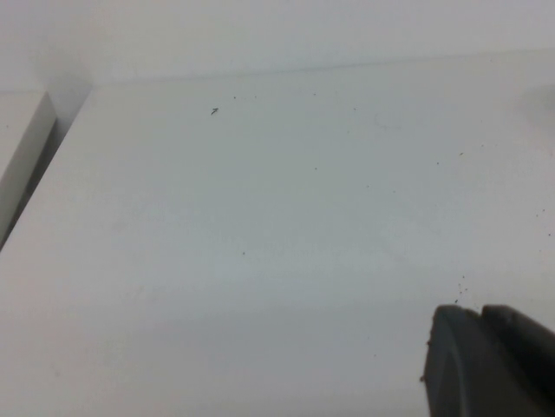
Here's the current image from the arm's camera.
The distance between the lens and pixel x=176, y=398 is 28 centimeters.
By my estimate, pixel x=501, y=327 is 10 centimeters from the camera.
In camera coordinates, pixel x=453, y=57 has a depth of 54 centimeters.
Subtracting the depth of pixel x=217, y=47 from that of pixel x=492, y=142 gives -11 centimeters.
